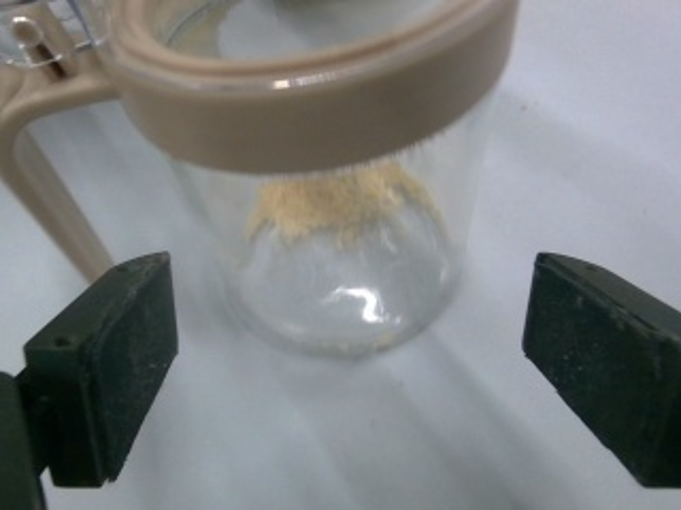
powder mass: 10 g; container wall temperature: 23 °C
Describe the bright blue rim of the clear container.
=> The rim of the container is beige or tan, not bright blue.
hey which is further back, point (x=643, y=43) or point (x=316, y=368)
=> point (x=643, y=43)
How much distance separates the camera from the jar at (x=343, y=256)?
=> 15.9 cm
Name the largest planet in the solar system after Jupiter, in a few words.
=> Saturn
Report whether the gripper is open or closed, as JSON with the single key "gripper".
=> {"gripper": "open"}
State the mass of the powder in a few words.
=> 10 g
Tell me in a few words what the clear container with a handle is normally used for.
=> Storing or serving food ingredients
